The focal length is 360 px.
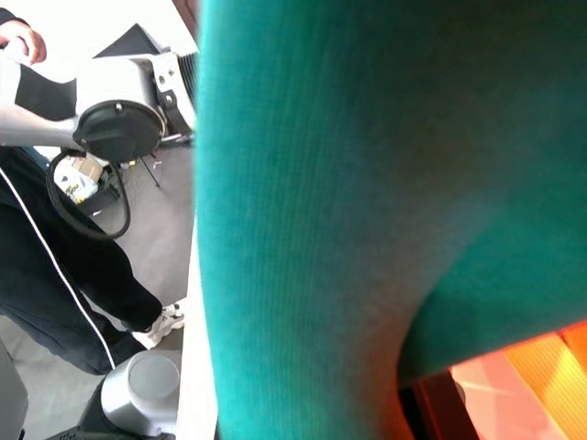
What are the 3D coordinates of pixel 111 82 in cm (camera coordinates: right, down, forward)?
(-14.3, -11.1, 28.9)

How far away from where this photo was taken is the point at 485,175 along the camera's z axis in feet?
0.18

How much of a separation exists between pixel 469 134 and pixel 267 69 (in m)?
0.03

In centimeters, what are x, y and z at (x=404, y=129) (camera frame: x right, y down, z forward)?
(1.6, -1.2, 5.0)

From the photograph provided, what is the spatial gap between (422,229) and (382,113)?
0.064 ft

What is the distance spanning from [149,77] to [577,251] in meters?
0.32

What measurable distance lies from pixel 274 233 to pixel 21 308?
101.8 cm

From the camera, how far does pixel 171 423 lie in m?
0.36

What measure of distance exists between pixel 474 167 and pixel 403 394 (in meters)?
0.04

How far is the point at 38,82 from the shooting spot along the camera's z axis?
279 mm

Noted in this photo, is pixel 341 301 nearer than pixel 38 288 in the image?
Yes

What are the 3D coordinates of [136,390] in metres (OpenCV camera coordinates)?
(-0.152, 0.170, 0.358)

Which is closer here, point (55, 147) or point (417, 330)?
point (417, 330)

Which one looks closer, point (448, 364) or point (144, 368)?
point (448, 364)

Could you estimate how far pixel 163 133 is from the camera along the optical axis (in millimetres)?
308

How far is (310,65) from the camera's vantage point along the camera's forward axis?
1.76 inches

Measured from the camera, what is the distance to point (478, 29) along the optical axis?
0.05 meters

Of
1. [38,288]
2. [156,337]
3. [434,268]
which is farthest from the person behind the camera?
[156,337]

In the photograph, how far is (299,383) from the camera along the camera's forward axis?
5.7cm

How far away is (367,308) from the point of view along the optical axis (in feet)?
0.19

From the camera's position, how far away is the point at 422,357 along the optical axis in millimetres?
64

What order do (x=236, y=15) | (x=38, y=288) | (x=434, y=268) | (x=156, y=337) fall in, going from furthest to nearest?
(x=156, y=337)
(x=38, y=288)
(x=434, y=268)
(x=236, y=15)

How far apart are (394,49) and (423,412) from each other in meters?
0.06
